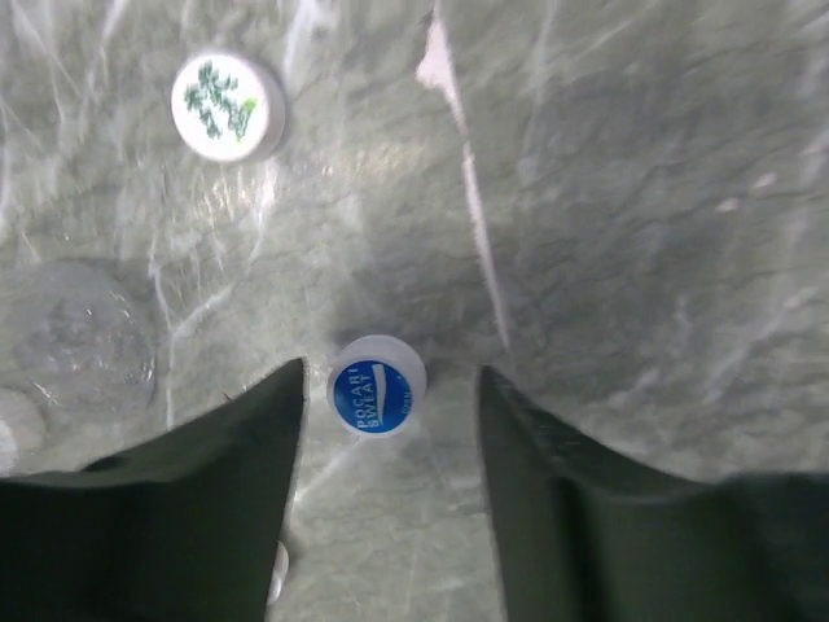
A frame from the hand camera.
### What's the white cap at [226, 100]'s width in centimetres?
3.2 centimeters

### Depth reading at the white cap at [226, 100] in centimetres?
14.2 centimeters

